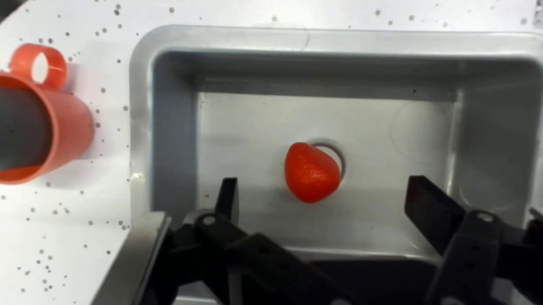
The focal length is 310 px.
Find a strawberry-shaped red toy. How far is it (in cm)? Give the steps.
Position in the image: (310, 174)
Endpoints: (284, 172), (343, 172)
Size in the image = 343 - 284 = 59 px
Actual size ≈ 4.5 cm
Distance = focal length * actual size / size in the image = 310 * 4.5 / 59 = 23.6 cm
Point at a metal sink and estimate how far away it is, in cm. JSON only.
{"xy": [140, 119], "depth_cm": 19.8}
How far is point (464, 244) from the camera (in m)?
0.089
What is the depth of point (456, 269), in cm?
7.9
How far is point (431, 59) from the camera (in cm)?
18.3
